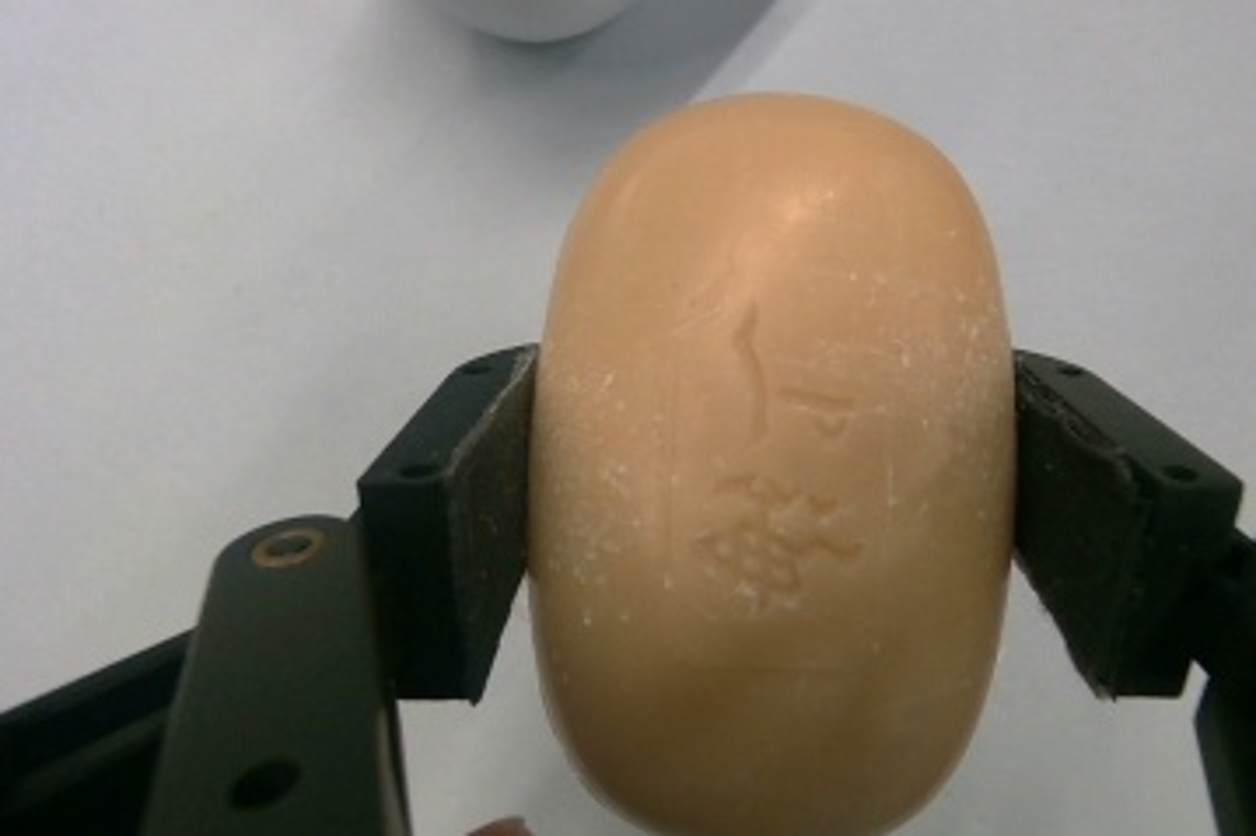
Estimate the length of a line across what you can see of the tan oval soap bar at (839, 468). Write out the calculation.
Actual size ≈ 5.7 cm
Edge pixels: (532, 458), (1011, 475)
Size in pixels = sqrt((1011 - 532)^2 + (475 - 458)^2) = 479 px
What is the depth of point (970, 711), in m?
0.090
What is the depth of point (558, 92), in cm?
20.5
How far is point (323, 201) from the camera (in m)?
0.198
